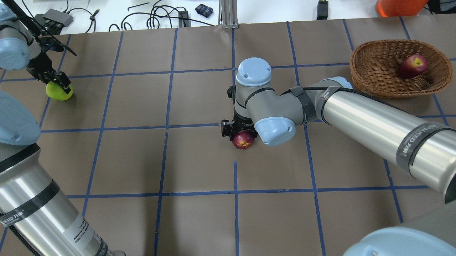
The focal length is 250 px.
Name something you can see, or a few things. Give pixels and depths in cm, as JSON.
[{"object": "black power adapter", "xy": [322, 6], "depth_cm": 117.1}, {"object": "aluminium frame post", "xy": [228, 14], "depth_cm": 99.9}]
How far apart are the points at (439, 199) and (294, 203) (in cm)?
42.8
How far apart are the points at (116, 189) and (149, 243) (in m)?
0.20
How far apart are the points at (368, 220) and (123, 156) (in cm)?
80.4
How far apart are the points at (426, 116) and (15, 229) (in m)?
1.15
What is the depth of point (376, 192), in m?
0.77
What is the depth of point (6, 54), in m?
0.62
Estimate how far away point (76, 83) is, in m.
0.99
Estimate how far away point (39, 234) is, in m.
0.42
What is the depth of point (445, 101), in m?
0.87
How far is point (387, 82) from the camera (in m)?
0.90
